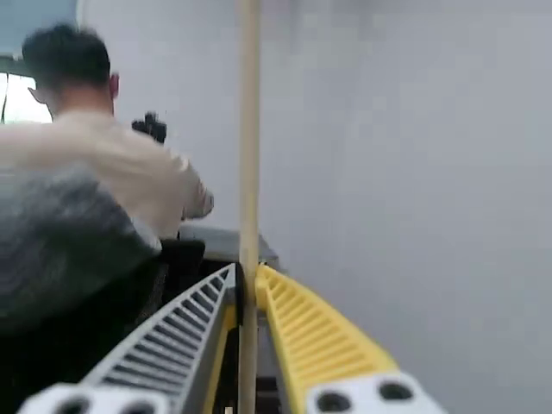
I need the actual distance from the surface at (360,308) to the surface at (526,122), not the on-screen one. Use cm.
73.6 cm
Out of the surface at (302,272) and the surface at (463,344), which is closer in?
the surface at (463,344)
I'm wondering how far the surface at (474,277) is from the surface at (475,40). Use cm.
59.0 cm
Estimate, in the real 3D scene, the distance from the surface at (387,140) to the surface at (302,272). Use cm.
69.8 cm
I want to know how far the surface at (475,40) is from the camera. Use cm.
99.0 cm
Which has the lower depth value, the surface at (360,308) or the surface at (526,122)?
the surface at (526,122)
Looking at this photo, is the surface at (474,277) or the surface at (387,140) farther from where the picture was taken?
the surface at (387,140)
